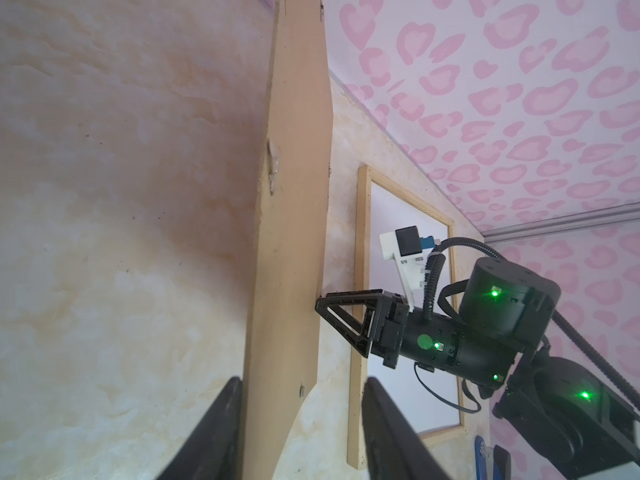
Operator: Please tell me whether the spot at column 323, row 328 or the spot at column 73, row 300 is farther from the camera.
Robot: the spot at column 323, row 328
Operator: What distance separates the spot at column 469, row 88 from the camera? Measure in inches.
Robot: ~20.4 in
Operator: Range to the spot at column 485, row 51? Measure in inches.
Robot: ~18.1 in
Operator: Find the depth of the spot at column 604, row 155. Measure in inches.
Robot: ~23.4 in
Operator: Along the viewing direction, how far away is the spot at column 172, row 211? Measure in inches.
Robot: ~10.9 in
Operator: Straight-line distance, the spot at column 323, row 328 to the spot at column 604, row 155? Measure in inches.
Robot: ~26.6 in
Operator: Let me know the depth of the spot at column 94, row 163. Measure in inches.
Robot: ~9.3 in
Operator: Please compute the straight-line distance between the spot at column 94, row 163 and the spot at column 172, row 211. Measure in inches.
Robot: ~3.0 in
